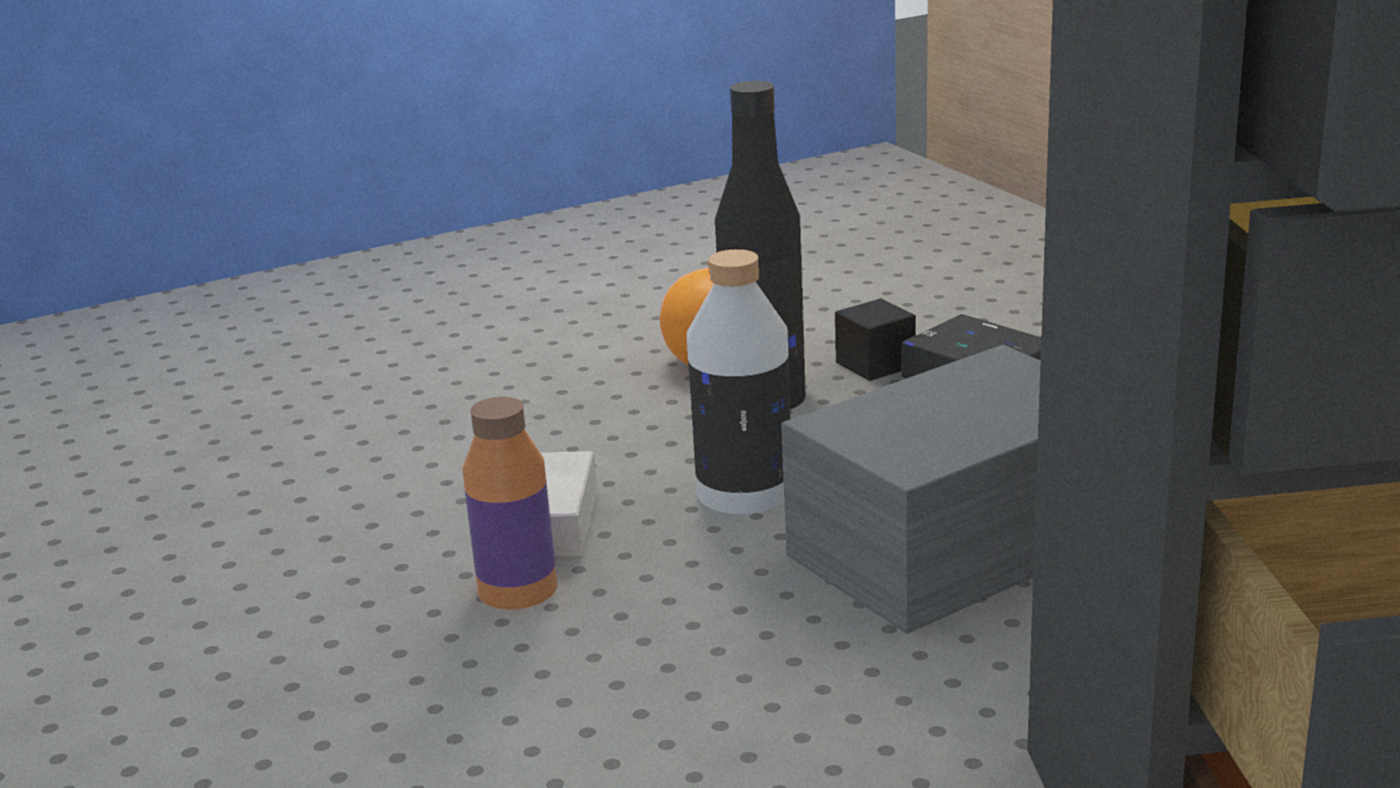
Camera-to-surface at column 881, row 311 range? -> about 1250 mm
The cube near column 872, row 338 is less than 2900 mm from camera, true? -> yes
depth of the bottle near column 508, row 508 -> about 951 mm
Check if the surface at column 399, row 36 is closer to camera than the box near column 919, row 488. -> no
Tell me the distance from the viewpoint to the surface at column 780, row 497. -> about 1074 mm
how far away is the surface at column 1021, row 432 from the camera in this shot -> about 950 mm
